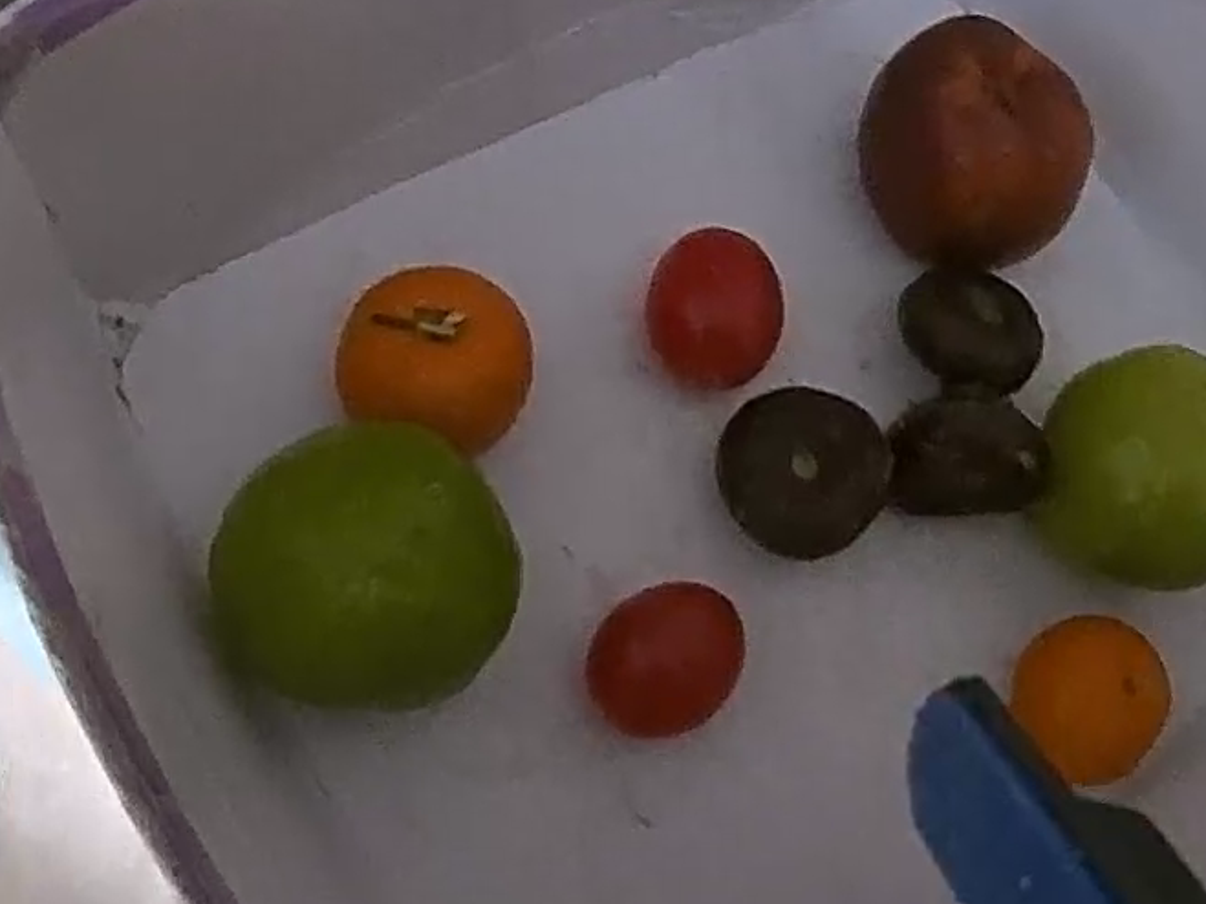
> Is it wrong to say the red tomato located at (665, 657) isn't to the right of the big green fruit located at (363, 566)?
yes
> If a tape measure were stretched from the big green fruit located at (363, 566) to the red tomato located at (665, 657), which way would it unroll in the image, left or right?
right
